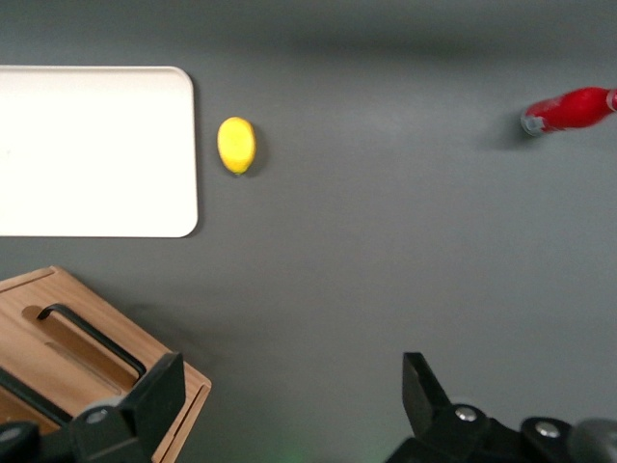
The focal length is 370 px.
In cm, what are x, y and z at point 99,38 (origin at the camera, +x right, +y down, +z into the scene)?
(-33.4, -30.3, 57.5)

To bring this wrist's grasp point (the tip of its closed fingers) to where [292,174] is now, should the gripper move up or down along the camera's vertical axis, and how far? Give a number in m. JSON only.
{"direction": "up", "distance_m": 0.148}

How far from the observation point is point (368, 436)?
2.248 ft

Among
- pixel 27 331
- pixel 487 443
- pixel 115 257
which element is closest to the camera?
pixel 487 443

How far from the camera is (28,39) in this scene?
1.888 feet

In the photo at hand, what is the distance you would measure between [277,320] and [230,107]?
365 mm

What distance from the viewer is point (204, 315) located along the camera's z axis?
64.6cm

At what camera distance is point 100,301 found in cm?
63.4

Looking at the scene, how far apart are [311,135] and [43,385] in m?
0.488

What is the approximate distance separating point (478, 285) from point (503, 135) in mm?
254

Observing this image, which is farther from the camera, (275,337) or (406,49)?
(275,337)

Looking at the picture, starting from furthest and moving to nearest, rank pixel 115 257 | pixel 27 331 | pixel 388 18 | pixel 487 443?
pixel 115 257 > pixel 388 18 > pixel 27 331 > pixel 487 443

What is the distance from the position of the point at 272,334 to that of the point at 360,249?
8.43 inches

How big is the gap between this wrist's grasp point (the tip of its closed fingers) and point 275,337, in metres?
0.518

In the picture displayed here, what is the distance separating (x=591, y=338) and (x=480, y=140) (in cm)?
40.9

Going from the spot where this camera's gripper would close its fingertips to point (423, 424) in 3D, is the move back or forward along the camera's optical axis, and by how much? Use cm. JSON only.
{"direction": "back", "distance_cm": 4.5}

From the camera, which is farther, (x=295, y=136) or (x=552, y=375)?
(x=552, y=375)

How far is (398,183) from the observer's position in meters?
0.611

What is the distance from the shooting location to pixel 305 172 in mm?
608

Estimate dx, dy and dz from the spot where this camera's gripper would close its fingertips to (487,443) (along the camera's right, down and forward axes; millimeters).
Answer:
(52, -2, -66)

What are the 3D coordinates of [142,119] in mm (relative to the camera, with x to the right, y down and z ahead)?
(-274, -181, 592)

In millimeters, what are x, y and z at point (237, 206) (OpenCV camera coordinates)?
(-125, -41, 617)

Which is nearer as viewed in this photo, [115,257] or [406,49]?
[406,49]

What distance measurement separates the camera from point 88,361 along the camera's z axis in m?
0.504

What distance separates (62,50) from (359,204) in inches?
20.85

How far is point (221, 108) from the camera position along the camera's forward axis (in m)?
0.592

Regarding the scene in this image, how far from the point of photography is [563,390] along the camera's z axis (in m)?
0.671
